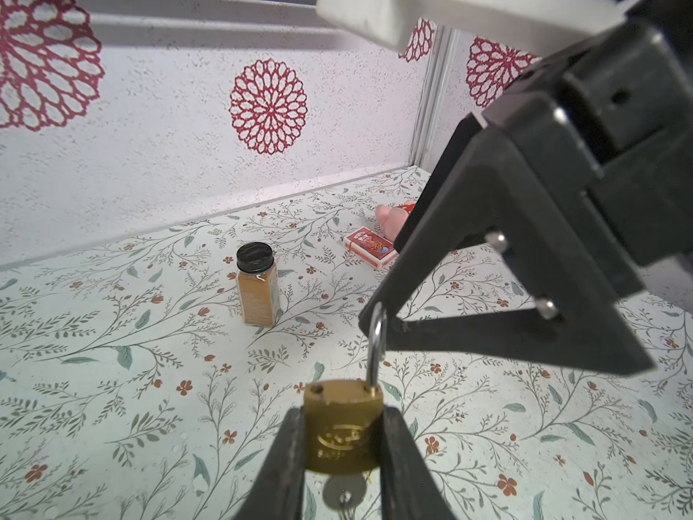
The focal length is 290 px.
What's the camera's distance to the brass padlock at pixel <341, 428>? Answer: 3.2 in.
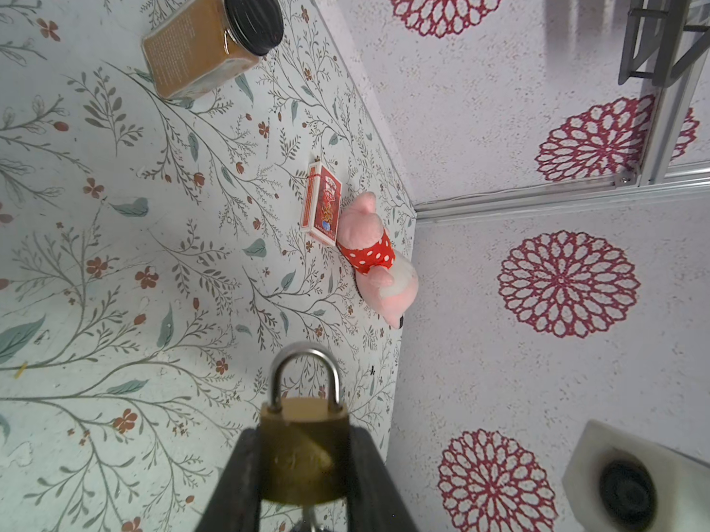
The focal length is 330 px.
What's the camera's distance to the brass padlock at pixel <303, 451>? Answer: 3.1 in.
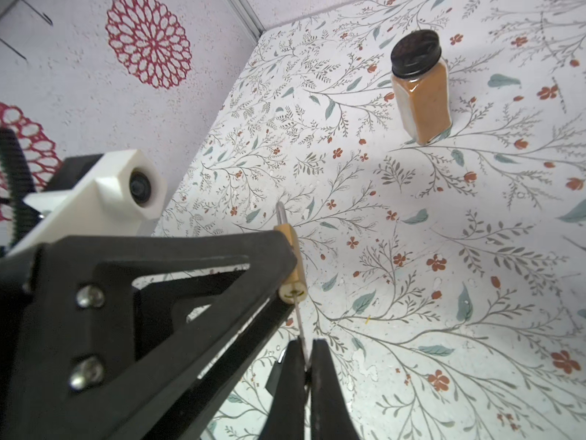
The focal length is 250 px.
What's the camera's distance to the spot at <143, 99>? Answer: 22.8 in.
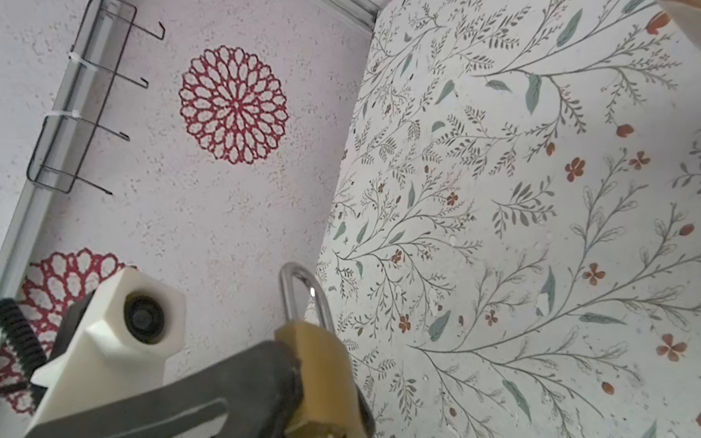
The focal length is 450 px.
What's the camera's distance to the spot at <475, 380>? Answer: 13.9 in.
